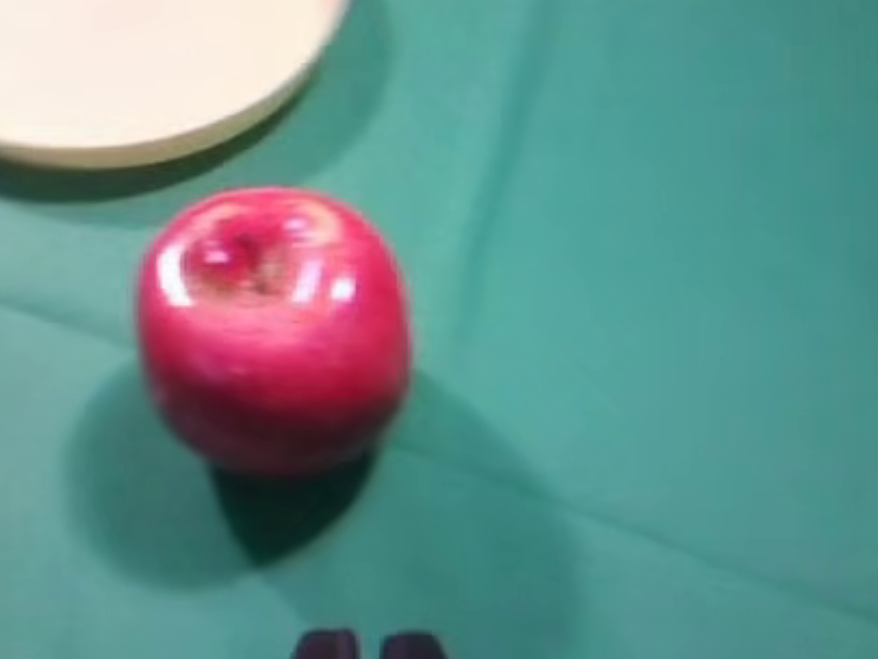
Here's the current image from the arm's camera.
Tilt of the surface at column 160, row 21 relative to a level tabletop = 2 degrees
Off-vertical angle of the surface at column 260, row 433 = 10 degrees
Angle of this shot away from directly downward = 36 degrees
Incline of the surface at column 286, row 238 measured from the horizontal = 2 degrees
